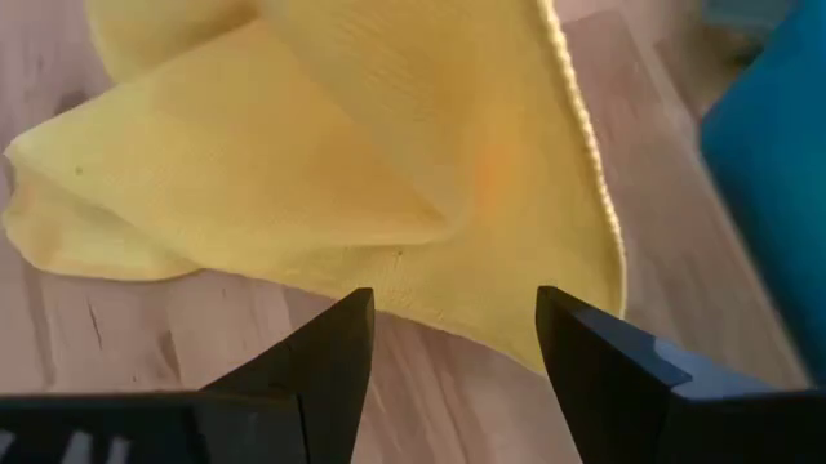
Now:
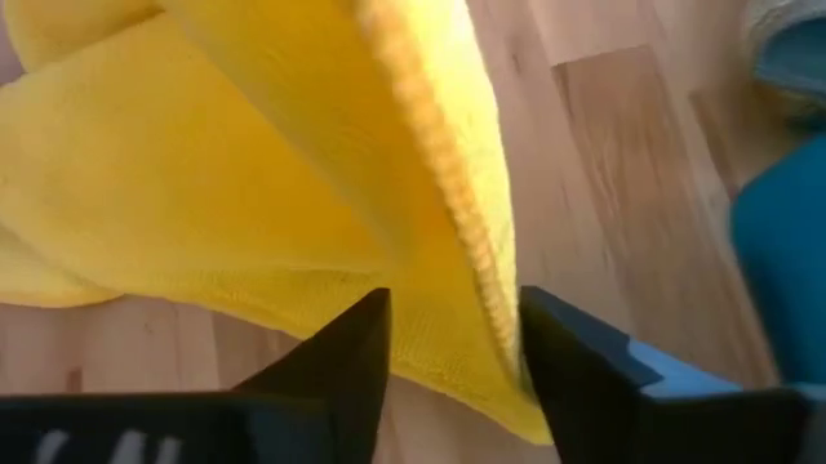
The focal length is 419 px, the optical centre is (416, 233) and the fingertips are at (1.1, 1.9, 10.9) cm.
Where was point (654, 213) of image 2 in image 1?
[638, 145]
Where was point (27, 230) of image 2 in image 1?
[119, 212]
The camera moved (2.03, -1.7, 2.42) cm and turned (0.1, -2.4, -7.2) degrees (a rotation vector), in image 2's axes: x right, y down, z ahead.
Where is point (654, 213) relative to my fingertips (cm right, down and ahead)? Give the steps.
Match in image 1: (638, 145)
Lens distortion: small
Corrected for the turn = (638, 145) rotated by (-0.1, 2.4, 7.2) degrees = (670, 174)
Parallax in y = 174 - 213 = -39 px
Pixels from centre = 174 - 233 = -59 px
Depth = (focal length · move down - pixels from centre · move ahead) / parallax = (419 · (-1.7) - (-59) · 2.42) / (-39) = (-712.3 - (-142.78)) / (-39) = -569.52 / (-39) = 14.6 cm
Right of the camera = (x - centre x) · depth / focal length = (654 - 416) · 14.6 / 419 = 8.3 cm
Down from the camera = (y - centre y) · depth / focal length = (213 - 233) · 14.6 / 419 = -0.7 cm
Offset = (right, down, depth) - fingertips = (8.3, -0.7, 14.6) - (1.1, 1.9, 10.9) = (7.2, -2.6, 3.7) cm
Between the fingers? no
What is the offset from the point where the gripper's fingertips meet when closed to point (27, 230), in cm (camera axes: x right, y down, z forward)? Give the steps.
Match in image 1: (119, 212)
Lens distortion: small
Corrected for the turn = (119, 212) rotated by (-0.1, 2.4, 7.2) degrees = (149, 178)
Parallax in x = 149 - 27 = 122 px
Pixels from centre = 149 - 416 = -267 px
Depth = (focal length · move right - pixels from centre · move ahead) / parallax = (419 · 2.03 - (-267) · 2.42) / 122 = (850.57 - (-646.14)) / 122 = 1496.71 / 122 = 12.3 cm
Right of the camera ≈ -11.6 cm
Down from the camera ≈ -0.1 cm
Offset = (right, down, depth) - fingertips = (-11.6, -0.1, 12.3) - (1.1, 1.9, 10.9) = (-12.7, -2.0, 1.4) cm
Between the fingers? no
